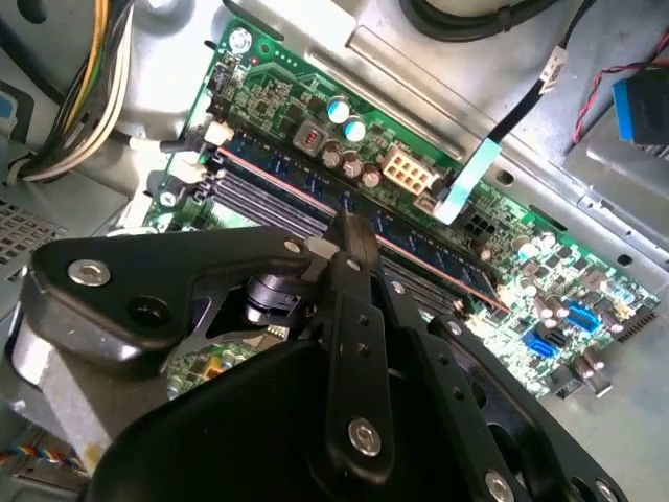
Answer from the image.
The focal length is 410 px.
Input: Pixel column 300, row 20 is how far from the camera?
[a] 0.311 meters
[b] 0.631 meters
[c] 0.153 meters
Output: c
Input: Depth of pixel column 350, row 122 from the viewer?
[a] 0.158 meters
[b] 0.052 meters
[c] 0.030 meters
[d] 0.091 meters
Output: a
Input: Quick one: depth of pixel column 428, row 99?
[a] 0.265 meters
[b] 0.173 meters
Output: b
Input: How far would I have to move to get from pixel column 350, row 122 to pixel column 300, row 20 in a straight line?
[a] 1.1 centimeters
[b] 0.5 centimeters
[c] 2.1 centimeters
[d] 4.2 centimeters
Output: d
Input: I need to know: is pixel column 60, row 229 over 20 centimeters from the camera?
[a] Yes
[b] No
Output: b
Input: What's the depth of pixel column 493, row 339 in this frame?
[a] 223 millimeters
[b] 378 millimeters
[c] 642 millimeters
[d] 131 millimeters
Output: a
